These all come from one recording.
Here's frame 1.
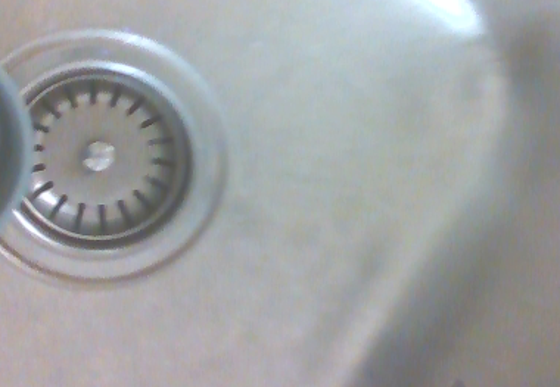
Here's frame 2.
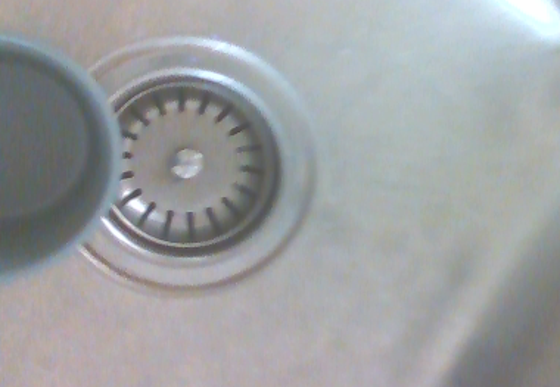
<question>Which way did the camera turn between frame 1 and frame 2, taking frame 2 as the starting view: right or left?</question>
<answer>right</answer>
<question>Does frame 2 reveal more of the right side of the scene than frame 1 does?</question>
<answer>no</answer>
